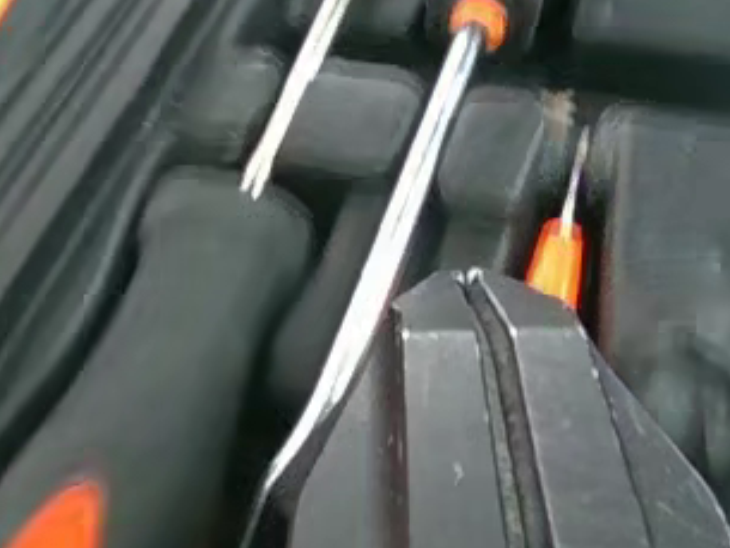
Can you tell how far the point at (578, 374) is from the camera? Answer in centimetres. Leave out the unit.
7.4
The point at (49, 252) from the small thin orange screwdriver seen at (554, 252), distance? Answer in centimetres. Leave out the unit.
6.1
the depth at the point at (211, 183)? Answer in centimetres. Leave out the unit.
12.0
